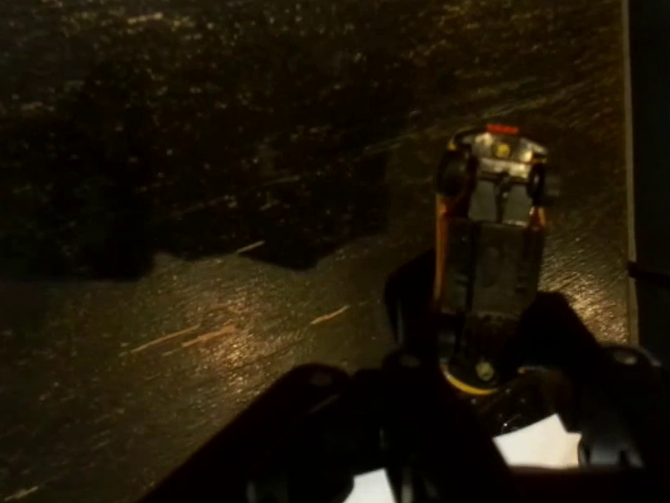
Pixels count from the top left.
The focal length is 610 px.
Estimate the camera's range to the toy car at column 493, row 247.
15.0 centimeters

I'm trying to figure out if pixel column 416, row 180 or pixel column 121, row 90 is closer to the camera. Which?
Pixel column 121, row 90

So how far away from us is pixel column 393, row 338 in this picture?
22.2 centimeters

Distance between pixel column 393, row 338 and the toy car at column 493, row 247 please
8.2 centimeters

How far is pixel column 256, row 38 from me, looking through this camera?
17.6 centimeters

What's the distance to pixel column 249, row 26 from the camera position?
17.4 centimeters

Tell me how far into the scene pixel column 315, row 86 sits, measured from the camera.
18.7 centimeters

